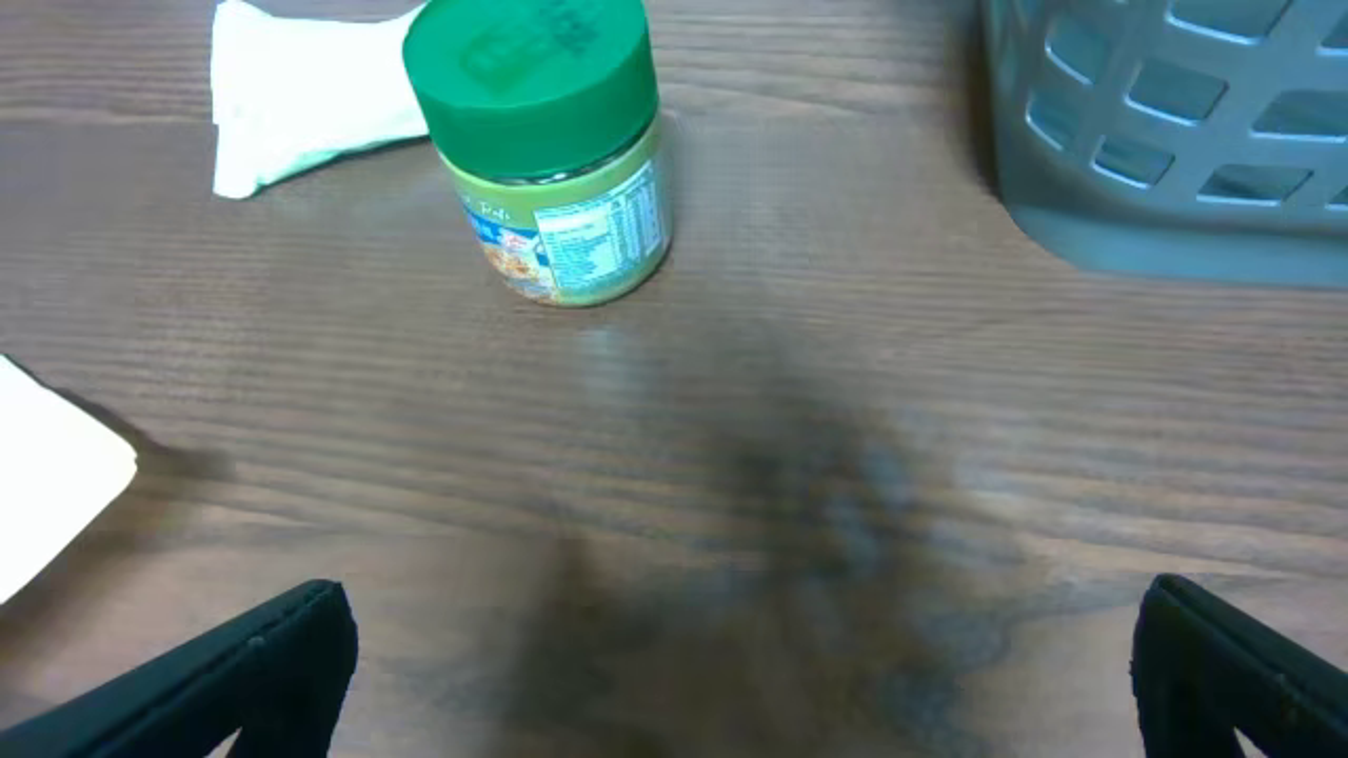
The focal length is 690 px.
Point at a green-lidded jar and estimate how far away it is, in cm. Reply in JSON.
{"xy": [531, 70], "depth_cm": 17.5}
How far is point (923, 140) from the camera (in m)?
0.27
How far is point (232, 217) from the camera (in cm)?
27.1
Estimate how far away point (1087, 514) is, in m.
0.19
